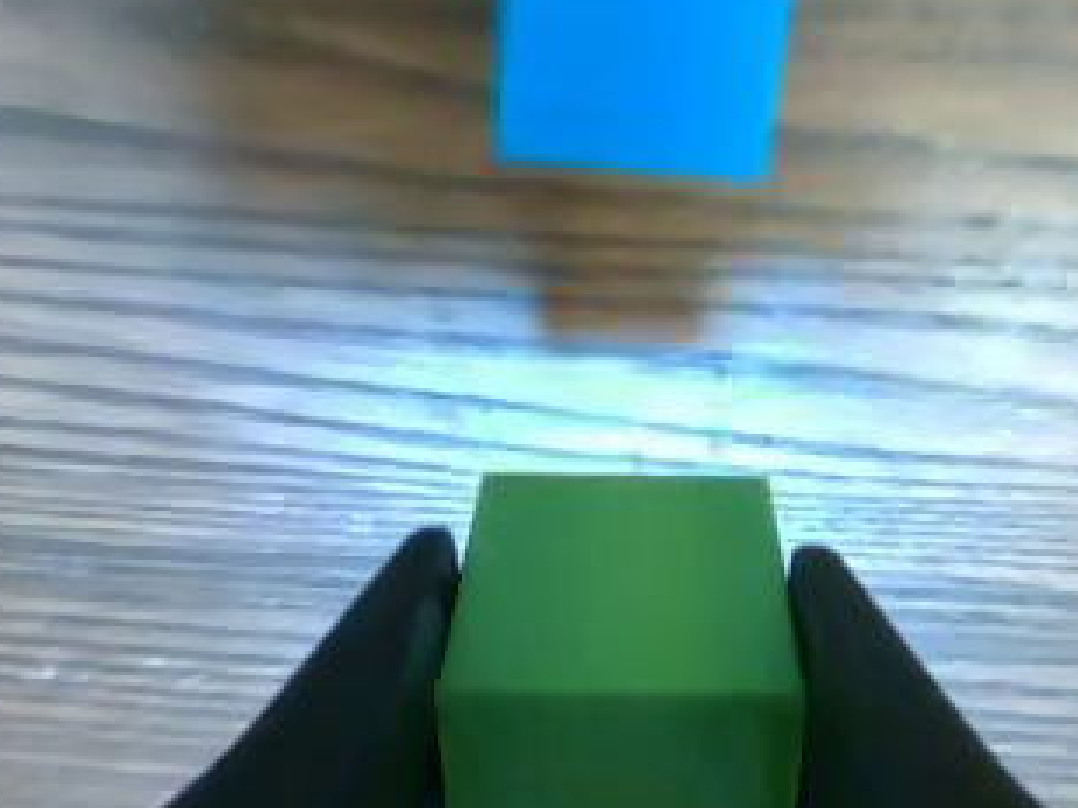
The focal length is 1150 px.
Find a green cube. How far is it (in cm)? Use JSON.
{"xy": [621, 687], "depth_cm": 8.0}
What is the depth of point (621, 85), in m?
0.110
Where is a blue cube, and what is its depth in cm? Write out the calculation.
Location: (645, 12)
Endpoints: (493, 4), (790, 25)
Size in pixels = √((790 − 493)² + (25 − 4)²) = 298 px
Real size ≈ 2.8 cm
Depth = focal length × real size ÷ size in pixels = 1150 × 2.8 ÷ 298 = 10.8 cm
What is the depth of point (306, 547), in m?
0.158
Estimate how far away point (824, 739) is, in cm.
7.9
